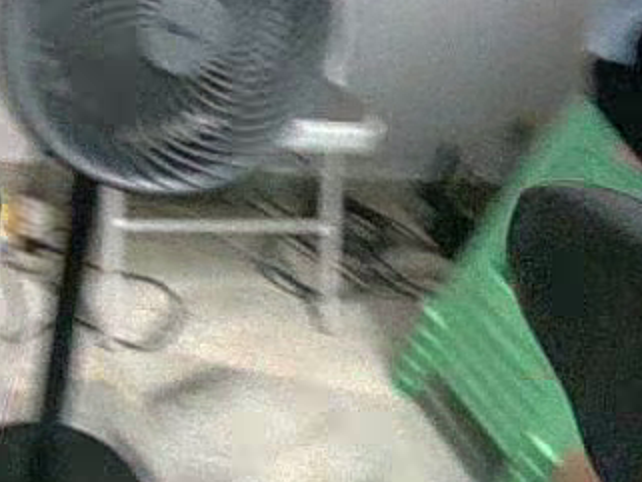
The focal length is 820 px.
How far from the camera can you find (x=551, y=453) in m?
1.156

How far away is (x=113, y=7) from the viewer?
55.5cm

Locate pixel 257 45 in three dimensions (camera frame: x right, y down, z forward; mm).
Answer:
(-49, -152, 620)

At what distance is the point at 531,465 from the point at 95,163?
0.812 metres

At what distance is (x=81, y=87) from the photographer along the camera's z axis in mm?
573

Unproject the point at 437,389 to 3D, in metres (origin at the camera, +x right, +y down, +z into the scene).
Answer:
(0.186, 0.241, 1.409)

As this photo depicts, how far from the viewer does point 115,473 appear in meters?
1.028

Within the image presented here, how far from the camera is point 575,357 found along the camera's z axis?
9.5 centimetres

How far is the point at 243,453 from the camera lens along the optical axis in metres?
1.161

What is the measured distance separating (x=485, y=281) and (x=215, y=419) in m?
0.444

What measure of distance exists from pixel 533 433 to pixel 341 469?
266mm

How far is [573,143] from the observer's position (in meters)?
1.166

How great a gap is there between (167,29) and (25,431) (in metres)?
0.658

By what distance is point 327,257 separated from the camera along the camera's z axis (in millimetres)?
1427

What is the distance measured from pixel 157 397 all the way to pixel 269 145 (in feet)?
2.101

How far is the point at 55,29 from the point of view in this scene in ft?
1.789

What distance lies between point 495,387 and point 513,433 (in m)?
0.066

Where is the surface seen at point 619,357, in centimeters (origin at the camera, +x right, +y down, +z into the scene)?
(2.9, 1.1, 8.6)
